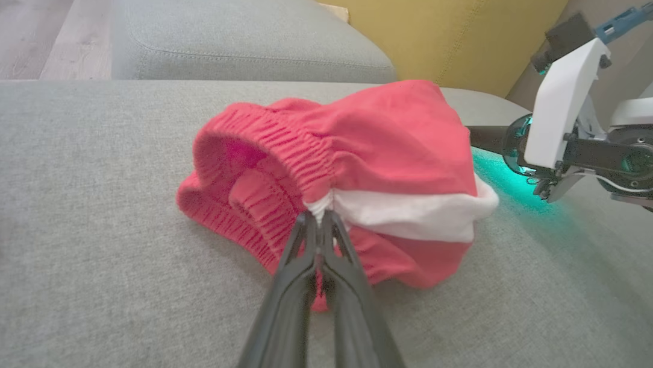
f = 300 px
### I want to know how far the spot at pixel [385, 248] is from the camera. Report lengths in centimetres.
12.1

### Find the distance between the spot at pixel [394, 264] and the camera. Report lengths in centimetres.
12.4

### camera distance: the spot at pixel [170, 66] less than the spot at pixel [79, 262]? Return a boolean.
false

### Does the camera see the spot at pixel [465, 318] at a greater distance than the spot at pixel [67, 259]? Return a boolean.
true

